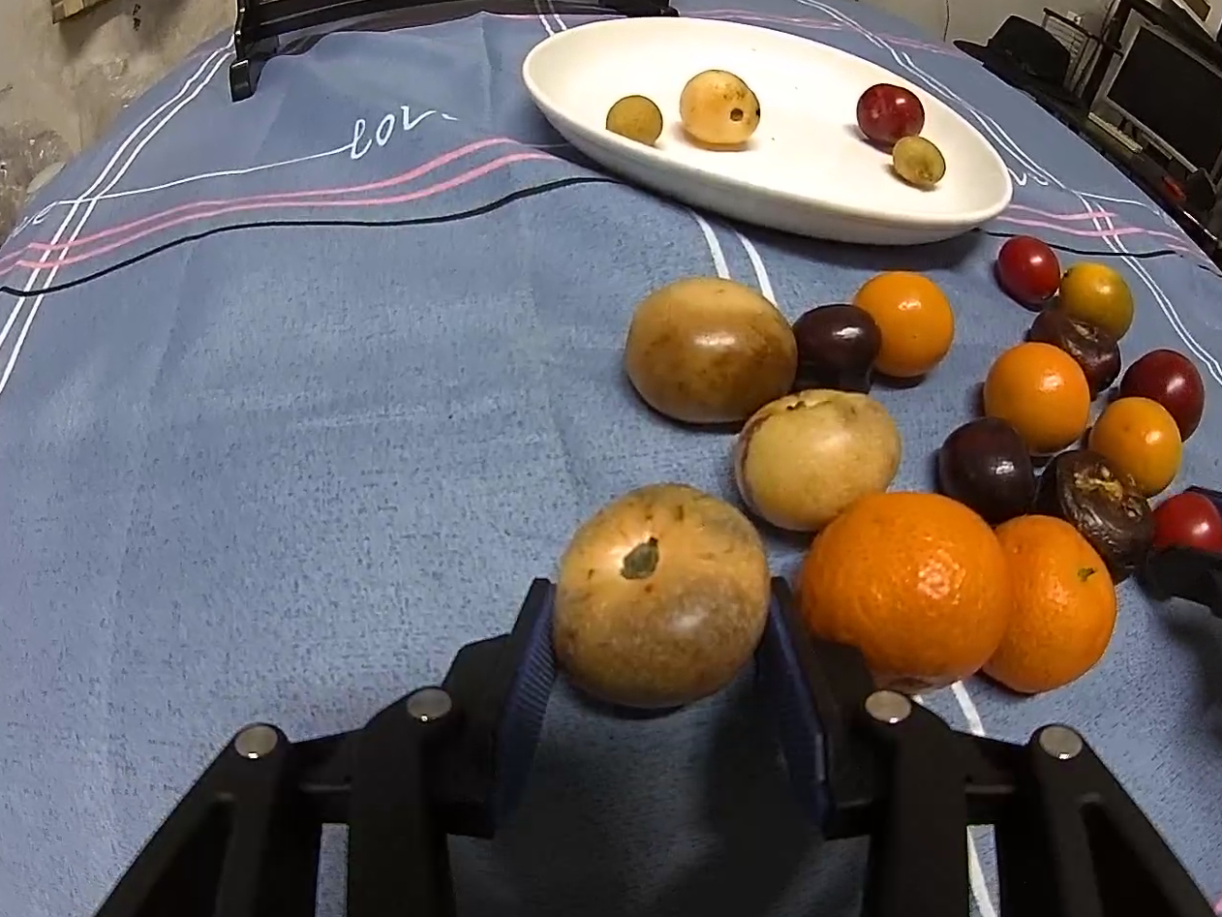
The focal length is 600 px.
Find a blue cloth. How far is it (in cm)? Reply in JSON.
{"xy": [292, 419], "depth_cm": 14.4}
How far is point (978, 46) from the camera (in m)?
1.01
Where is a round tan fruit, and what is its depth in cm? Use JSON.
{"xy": [663, 577], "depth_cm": 10.1}
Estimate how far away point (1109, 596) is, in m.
0.11
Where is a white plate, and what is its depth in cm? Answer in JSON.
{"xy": [809, 174], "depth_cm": 25.6}
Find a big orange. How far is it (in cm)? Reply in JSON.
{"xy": [905, 577], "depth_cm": 9.8}
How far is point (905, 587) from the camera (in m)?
0.10
